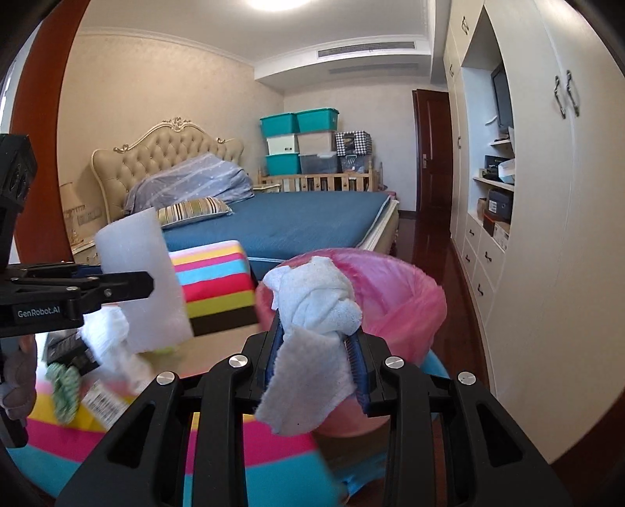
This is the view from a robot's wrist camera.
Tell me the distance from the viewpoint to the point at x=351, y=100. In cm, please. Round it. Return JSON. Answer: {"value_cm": 344}
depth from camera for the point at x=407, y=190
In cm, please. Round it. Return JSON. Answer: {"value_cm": 368}
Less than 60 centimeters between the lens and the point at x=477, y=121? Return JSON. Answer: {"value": false}
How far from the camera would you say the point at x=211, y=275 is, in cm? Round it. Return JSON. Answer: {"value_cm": 41}
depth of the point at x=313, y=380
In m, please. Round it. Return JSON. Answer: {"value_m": 0.08}
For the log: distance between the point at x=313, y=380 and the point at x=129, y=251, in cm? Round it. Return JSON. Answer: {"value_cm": 15}
